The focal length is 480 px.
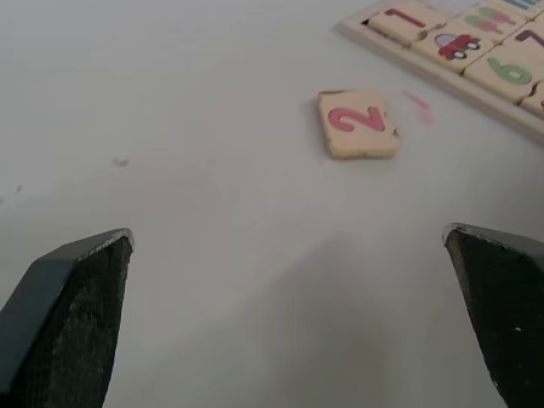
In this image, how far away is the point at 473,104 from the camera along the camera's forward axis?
0.208 m

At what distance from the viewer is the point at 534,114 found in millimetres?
204

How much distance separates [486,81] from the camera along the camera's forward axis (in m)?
0.211

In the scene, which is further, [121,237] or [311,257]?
[311,257]

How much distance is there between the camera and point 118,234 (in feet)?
0.308

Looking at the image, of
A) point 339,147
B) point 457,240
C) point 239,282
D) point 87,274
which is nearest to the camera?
point 87,274

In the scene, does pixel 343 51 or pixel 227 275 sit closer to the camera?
pixel 227 275

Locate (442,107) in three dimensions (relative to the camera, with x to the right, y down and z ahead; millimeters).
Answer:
(72, -41, 205)

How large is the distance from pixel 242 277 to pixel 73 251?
68mm

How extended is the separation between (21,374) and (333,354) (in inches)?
3.51

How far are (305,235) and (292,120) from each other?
5.6 centimetres

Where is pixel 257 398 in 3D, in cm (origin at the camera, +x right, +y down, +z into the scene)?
(-0.4, 4.8, 11.9)

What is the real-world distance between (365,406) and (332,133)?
98mm

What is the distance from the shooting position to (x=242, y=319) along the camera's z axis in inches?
5.21

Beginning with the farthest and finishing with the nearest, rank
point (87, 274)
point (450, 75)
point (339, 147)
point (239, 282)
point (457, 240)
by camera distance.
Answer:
point (450, 75), point (339, 147), point (239, 282), point (457, 240), point (87, 274)

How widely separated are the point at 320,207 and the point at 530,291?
90 millimetres

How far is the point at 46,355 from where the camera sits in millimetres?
60

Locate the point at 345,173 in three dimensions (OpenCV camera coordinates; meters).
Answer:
(0.026, -0.011, 0.173)

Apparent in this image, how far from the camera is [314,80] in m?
0.208

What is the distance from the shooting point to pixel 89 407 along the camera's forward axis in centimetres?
7.4

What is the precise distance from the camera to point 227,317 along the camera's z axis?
0.132m

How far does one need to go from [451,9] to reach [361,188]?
149mm
